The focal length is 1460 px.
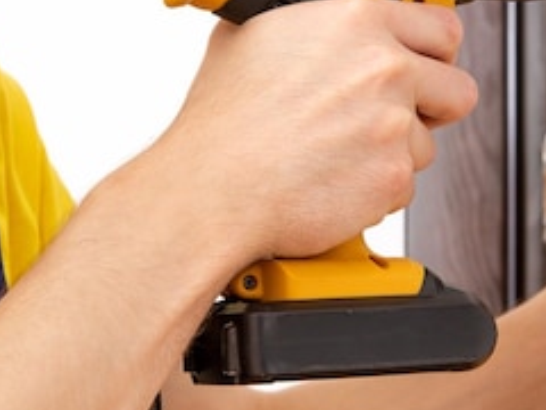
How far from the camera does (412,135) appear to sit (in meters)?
0.78

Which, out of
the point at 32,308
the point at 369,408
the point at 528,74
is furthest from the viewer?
the point at 528,74

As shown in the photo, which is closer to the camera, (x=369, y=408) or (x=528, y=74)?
(x=369, y=408)

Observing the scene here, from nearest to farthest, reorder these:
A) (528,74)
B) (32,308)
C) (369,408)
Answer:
(32,308)
(369,408)
(528,74)

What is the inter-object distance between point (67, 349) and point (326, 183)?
0.52ft

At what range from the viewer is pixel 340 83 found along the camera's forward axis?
2.41ft

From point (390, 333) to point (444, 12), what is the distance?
0.57 ft

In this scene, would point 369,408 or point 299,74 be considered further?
point 369,408

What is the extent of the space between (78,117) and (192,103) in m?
0.72

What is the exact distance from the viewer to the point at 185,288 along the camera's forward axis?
0.70m

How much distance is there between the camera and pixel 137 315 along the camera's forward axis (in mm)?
689

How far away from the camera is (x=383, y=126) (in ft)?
2.45

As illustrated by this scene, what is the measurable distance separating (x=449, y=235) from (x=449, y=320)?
1.84ft

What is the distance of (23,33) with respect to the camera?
1.47 m

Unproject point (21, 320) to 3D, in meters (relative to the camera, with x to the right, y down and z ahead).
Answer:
(-0.11, 0.05, 0.68)

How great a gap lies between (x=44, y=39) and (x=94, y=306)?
834 millimetres

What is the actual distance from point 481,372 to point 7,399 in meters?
0.40

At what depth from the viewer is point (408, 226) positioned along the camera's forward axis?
1.34 metres

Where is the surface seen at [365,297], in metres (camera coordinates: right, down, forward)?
(0.05, 0.05, 0.75)

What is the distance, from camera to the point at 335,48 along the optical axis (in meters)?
0.74

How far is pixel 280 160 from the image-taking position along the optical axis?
2.38ft

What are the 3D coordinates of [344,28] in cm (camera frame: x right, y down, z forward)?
(4, -9, 74)
